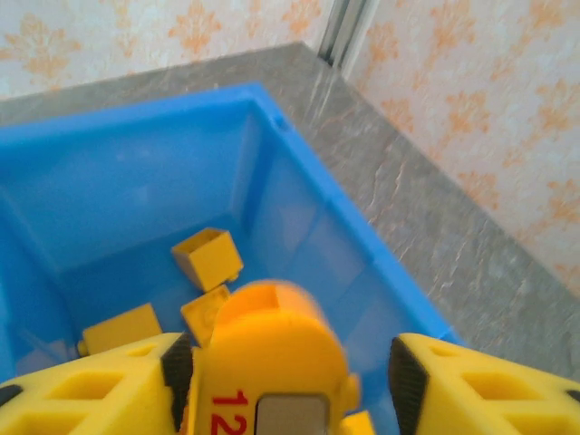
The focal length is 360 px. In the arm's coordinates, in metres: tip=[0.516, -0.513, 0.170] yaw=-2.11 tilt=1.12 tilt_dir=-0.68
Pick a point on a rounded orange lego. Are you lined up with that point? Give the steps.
Rounded orange lego: at (273, 336)
Where the gripper would land if lowered straight down: (290, 350)
Offset right in the picture: about -0.009 m
Offset up in the picture: about -0.003 m
Picture right, in the arm's axes = (cos(yaw), sin(yaw)) = (cos(-2.11), sin(-2.11)) = (-0.513, -0.858)
Picture up, in the arm's axes = (-sin(yaw), cos(yaw)) = (0.858, -0.513)
Move = offset right * picture right + offset up * picture up = -0.009 * (-0.513, -0.858) + (-0.003) * (0.858, -0.513) = (0.002, 0.009) m
Target = tip + move = (0.516, -0.513) + (0.002, 0.009) = (0.518, -0.504) m
Length of the move = sqrt(0.002^2 + 0.009^2) = 0.009 m
Lined up (within 0.02 m)? 0.009 < 0.02, so yes
